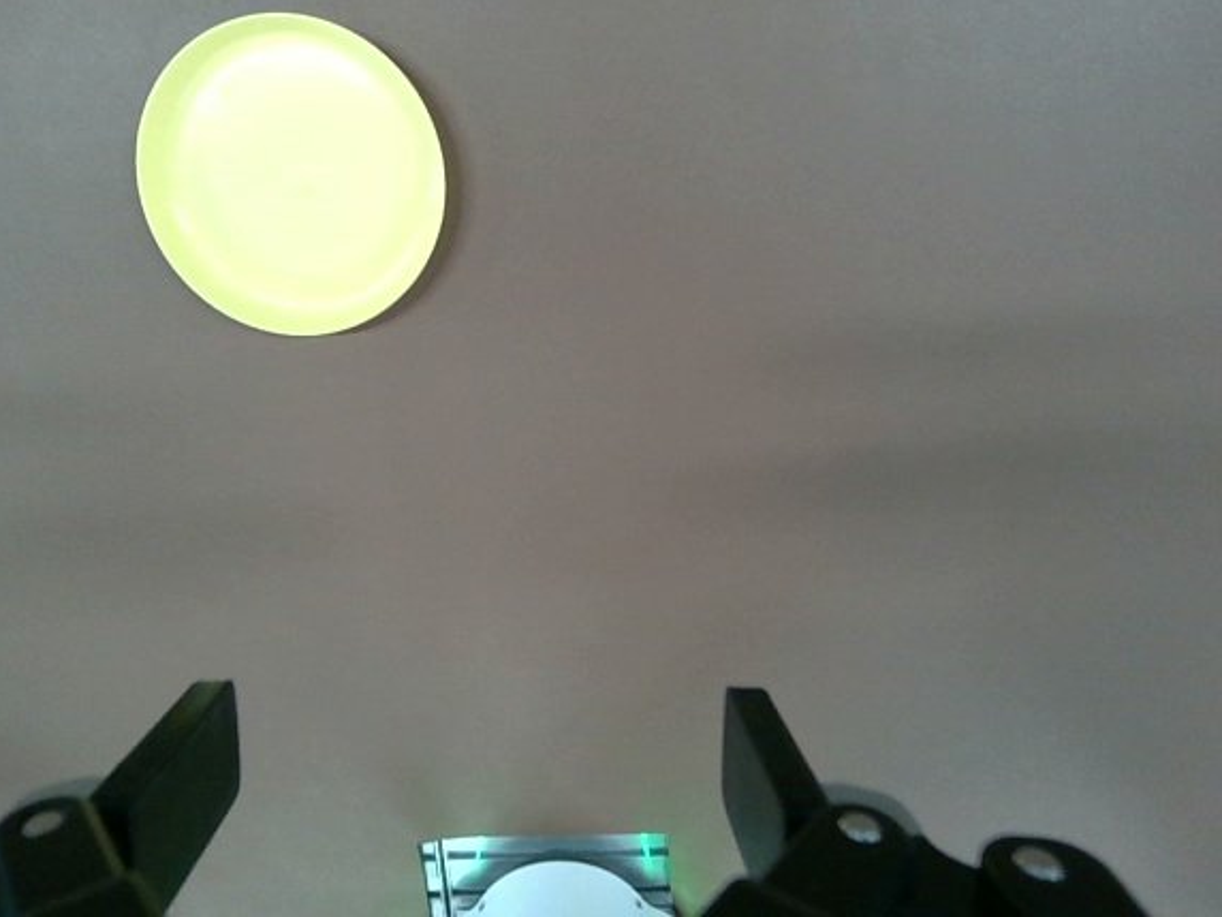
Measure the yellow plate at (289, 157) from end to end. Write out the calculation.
True size ≈ 18.6 cm
Edges: (217, 26), (363, 319)
Apparent size = √((363 - 217)² + (319 - 26)²) = 327 px
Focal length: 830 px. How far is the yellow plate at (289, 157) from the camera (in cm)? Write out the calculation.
Distance from the camera = focal length · true size / apparent size = 830 · 18.6 / 327 = 47.2 cm
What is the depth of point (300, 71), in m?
0.484
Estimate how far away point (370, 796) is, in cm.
63.7
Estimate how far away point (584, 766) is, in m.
0.623
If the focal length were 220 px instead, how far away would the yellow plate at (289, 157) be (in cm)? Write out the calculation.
Distance from the camera = focal length · true size / apparent size = 220 · 18.6 / 327 = 12.5 cm
